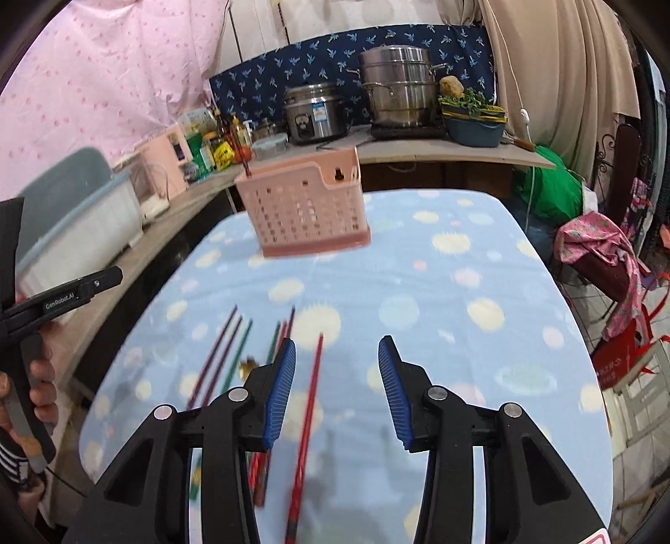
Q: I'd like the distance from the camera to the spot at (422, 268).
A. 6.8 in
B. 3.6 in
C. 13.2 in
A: C
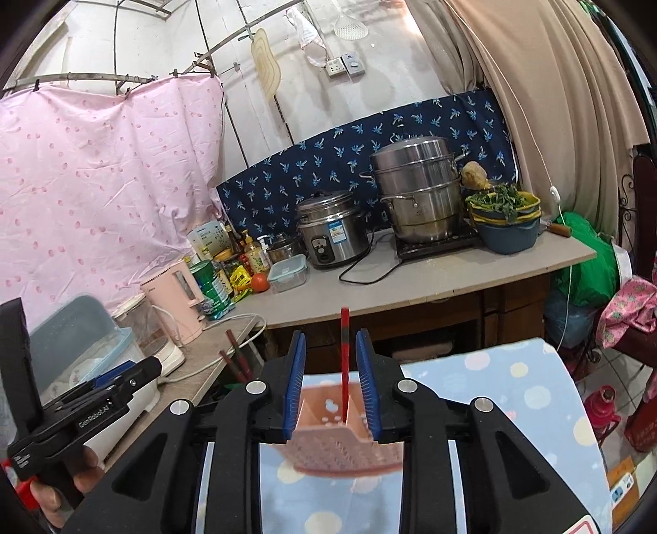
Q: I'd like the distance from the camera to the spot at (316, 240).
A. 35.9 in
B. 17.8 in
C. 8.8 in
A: A
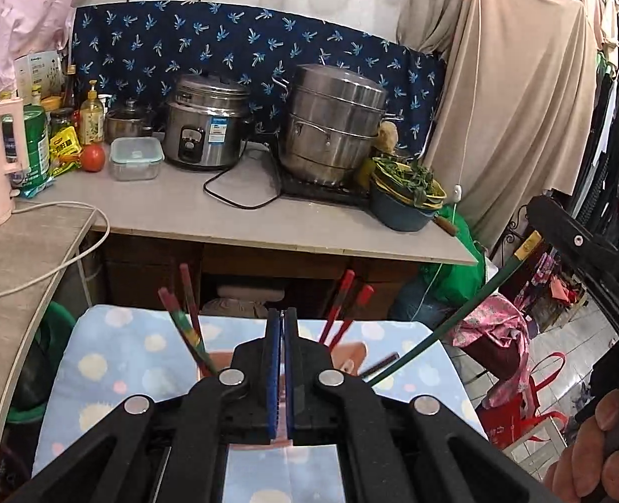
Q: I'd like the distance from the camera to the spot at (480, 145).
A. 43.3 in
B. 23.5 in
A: A
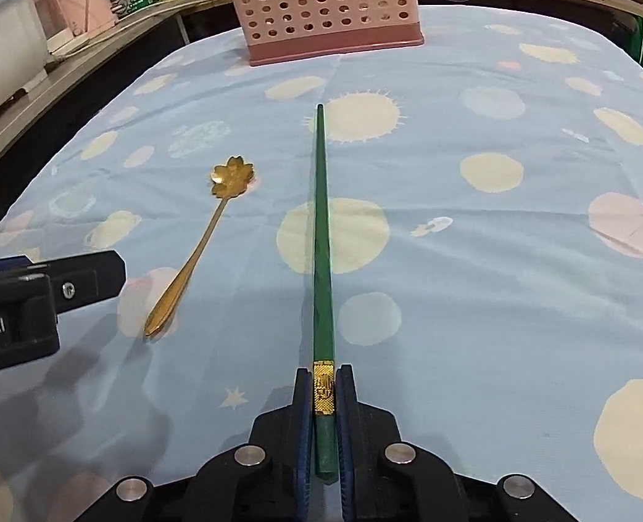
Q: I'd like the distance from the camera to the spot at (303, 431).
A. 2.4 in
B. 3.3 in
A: B
